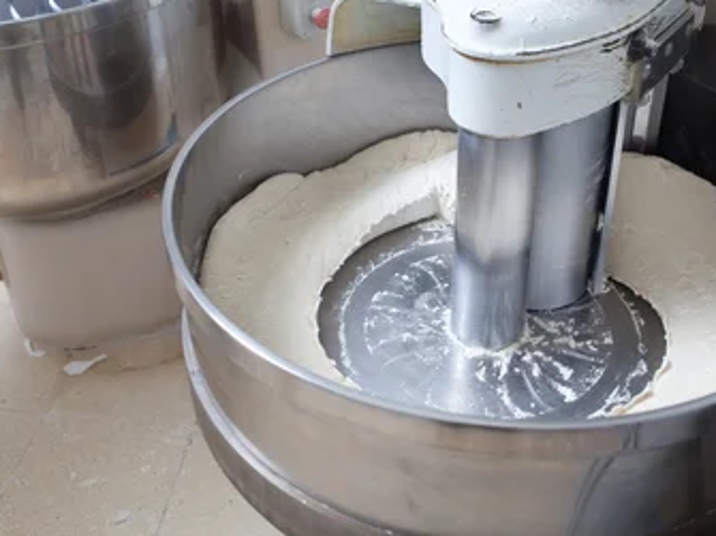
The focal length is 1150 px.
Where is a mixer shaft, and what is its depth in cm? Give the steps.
Pixel: (526, 225)
Opposite edges: (477, 347), (605, 107)
Size in pixels = √((605 − 477)² + (347 − 107)²) = 272 px
Physical size ≈ 34.8 cm
Depth = focal length × physical size ÷ size in pixels = 1150 × 34.8 ÷ 272 = 147.1 cm
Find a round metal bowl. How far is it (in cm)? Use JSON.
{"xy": [30, 71], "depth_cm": 206.9}
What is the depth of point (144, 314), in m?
2.79
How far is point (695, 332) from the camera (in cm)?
151.2
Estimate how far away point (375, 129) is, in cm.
187.6
